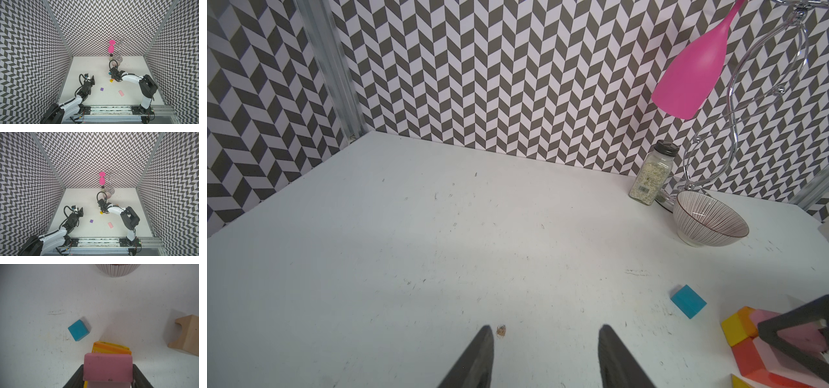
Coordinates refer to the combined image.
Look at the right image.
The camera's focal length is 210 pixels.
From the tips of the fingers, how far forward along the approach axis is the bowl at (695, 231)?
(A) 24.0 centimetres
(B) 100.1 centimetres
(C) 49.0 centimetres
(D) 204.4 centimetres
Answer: A
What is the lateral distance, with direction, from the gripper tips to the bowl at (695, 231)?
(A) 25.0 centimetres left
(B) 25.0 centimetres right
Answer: B
